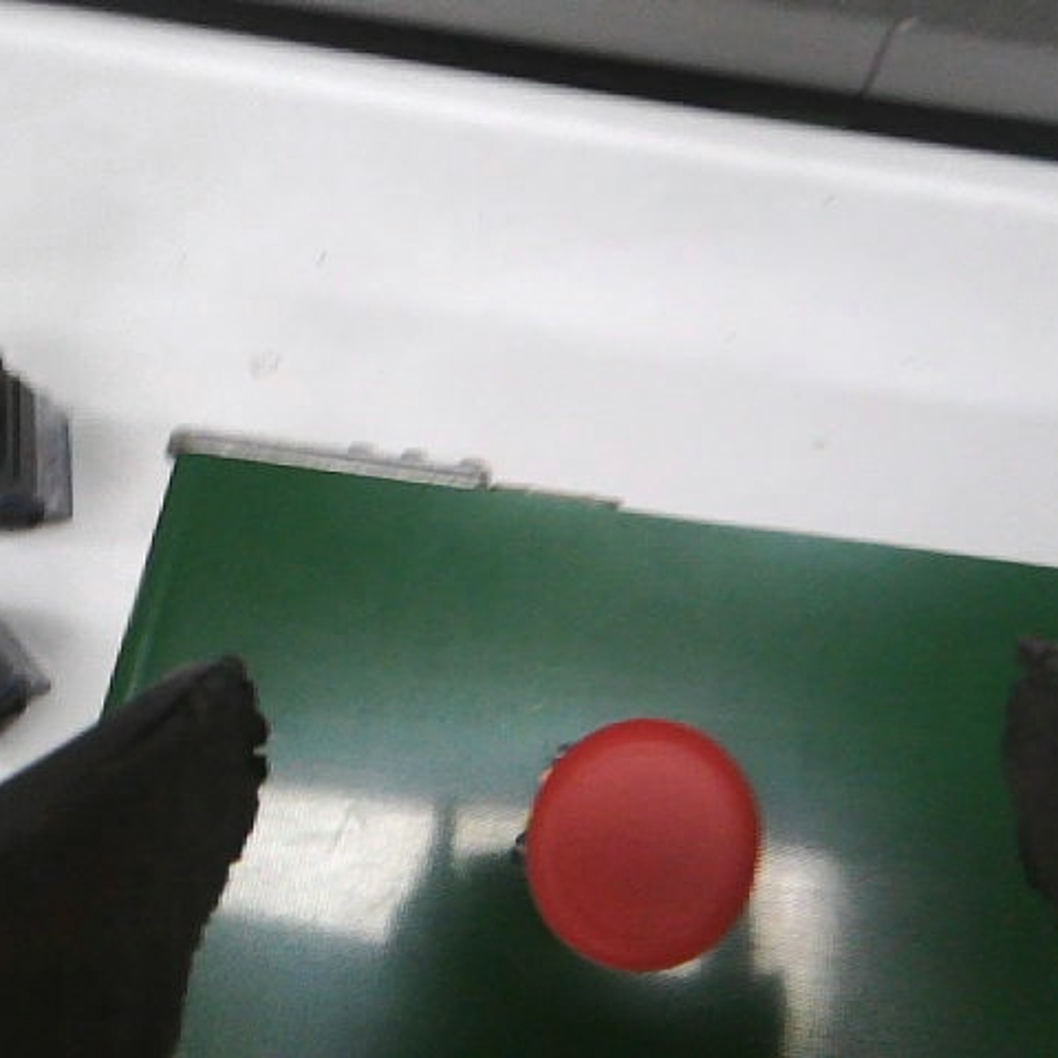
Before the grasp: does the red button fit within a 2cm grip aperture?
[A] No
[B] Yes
[A] No
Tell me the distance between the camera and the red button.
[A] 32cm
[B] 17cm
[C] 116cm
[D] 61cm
[B] 17cm
